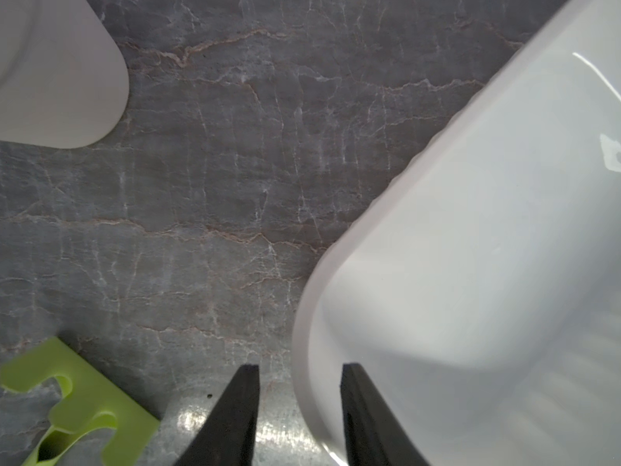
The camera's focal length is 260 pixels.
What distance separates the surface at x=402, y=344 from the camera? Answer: It's roughly 15.7 centimetres from the lens.
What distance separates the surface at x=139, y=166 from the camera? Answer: It's roughly 14.1 centimetres from the lens.
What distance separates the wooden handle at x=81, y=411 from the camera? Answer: It's roughly 12.0 centimetres from the lens.
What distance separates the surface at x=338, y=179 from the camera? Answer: It's roughly 15.3 centimetres from the lens.
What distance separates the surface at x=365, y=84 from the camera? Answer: It's roughly 15.2 centimetres from the lens.
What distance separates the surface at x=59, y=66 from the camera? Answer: It's roughly 9.1 centimetres from the lens.
